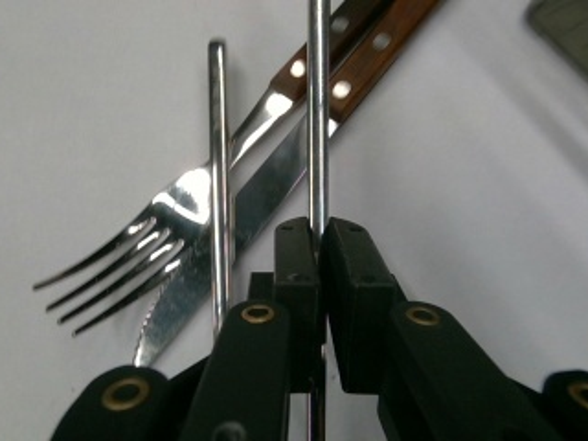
What depth does the camera see the fork @ (153, 239) at (cm)? No need to be exact.
Answer:
Roughly 13 cm
What distance separates the brown-handled knife @ (274, 184) from the camera (cm)? No need to be exact.
Answer:
Roughly 13 cm
hey which is further back, the spot at (311, 419) or the spot at (164, 261)
Answer:
The spot at (164, 261)
For my depth test, please say which of the spot at (210, 248) and the spot at (59, 52) is the farther object.
Answer:
The spot at (59, 52)
Can you tell me which is farther away, the spot at (215, 83) or the spot at (68, 261)?
Answer:
The spot at (215, 83)
Report the point-to-point distance between the brown-handled knife @ (274, 184) and the fork @ (153, 239). Report lengths in cm. No need to be exact.
Answer:
Roughly 4 cm
Range to the spot at (300, 120) (cm)? No need to be exact.
Answer:
Roughly 14 cm
